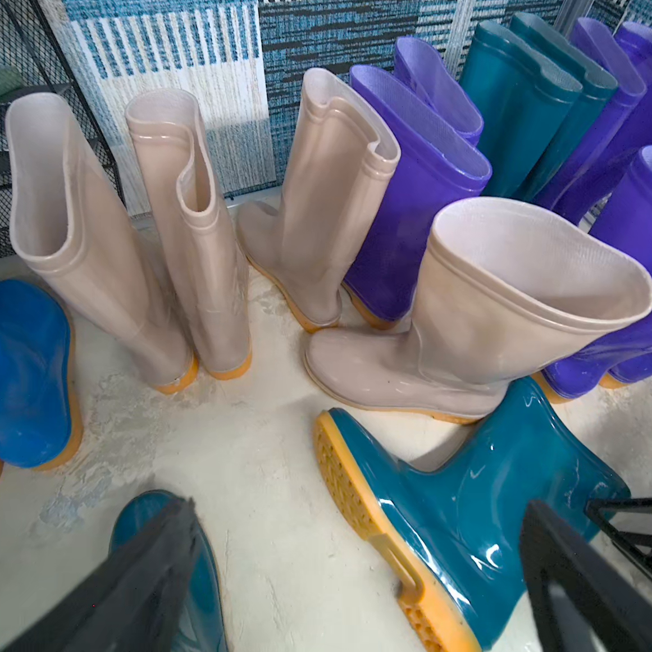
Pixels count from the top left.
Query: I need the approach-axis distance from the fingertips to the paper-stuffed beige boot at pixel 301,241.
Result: 37.6 cm
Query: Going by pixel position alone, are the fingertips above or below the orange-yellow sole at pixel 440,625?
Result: Above
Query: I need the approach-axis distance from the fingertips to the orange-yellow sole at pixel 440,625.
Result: 11.2 cm
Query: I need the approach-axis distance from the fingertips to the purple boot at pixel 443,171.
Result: 26.5 cm
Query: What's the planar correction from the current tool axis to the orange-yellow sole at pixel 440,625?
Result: Right 7.0 cm, then down 29.1 cm
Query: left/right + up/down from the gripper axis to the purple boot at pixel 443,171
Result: Right 6.9 cm, then up 4.0 cm
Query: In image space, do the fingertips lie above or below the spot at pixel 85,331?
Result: Below
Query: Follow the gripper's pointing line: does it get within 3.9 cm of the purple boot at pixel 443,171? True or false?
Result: False
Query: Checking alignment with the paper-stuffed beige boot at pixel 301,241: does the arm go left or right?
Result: Left
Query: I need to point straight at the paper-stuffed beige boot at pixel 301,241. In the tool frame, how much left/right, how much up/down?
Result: Left 7.1 cm, then down 5.2 cm
